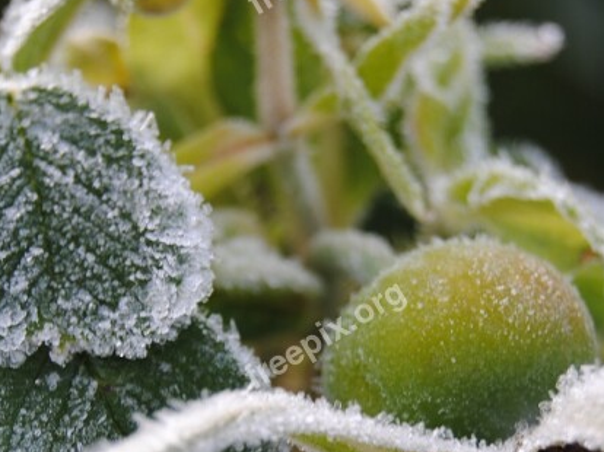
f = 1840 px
Camera distance of the unripe fruit? -> around 13.7 centimetres
How wide is the unripe fruit, for grasping purposes? -> around 2.0 centimetres
